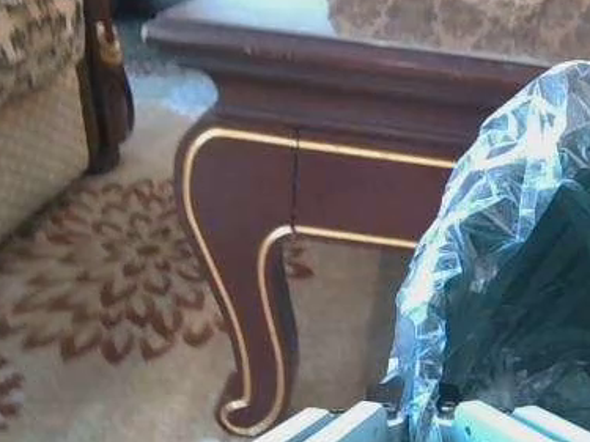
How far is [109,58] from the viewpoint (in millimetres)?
1279

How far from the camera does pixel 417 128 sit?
536mm

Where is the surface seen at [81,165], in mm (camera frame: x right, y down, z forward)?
(-412, -105, 1277)

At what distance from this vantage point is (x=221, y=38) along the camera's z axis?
50.9 centimetres

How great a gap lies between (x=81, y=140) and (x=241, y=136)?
0.764 m

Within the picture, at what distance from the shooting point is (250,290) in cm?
69.8

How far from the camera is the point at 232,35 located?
1.674ft

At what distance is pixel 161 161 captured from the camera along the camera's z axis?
1.453m

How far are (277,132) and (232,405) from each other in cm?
39.3

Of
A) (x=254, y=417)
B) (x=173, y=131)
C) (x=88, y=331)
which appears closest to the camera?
(x=254, y=417)

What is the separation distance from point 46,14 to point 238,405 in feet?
2.039

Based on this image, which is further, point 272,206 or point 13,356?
point 13,356

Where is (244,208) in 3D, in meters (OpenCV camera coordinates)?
(-0.049, -0.012, 0.636)

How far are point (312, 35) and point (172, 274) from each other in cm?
69.7

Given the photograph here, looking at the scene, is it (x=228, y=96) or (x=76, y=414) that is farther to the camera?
(x=76, y=414)

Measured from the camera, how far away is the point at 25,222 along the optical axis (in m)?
1.216

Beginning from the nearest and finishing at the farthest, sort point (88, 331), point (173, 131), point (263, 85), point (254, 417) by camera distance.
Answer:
point (263, 85), point (254, 417), point (88, 331), point (173, 131)

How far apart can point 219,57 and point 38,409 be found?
1.887 feet

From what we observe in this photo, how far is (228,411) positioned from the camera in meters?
0.804

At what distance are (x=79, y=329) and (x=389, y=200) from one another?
0.611 m

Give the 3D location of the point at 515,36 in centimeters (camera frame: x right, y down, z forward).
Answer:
(20.5, -17.2, 56.4)

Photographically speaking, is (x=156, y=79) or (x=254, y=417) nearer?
(x=254, y=417)

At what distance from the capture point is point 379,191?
0.583 meters
